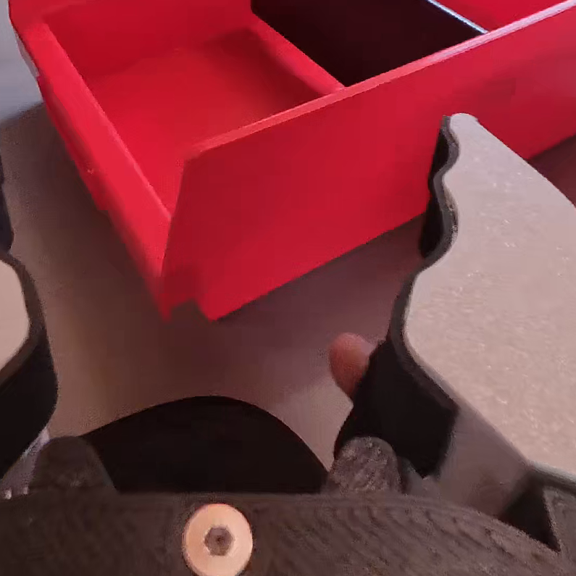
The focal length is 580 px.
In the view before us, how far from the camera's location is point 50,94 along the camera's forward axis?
0.248 m

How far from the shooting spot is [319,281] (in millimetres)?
251

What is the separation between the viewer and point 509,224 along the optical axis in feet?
0.315

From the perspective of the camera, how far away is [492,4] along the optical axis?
0.359m

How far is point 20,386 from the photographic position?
7.1 centimetres

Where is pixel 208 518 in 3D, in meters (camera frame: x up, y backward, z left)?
(-0.019, -0.058, 0.008)

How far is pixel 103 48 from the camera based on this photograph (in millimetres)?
312

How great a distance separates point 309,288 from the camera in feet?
0.816

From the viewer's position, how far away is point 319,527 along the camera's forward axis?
2.31 inches

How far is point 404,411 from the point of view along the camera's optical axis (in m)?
0.080
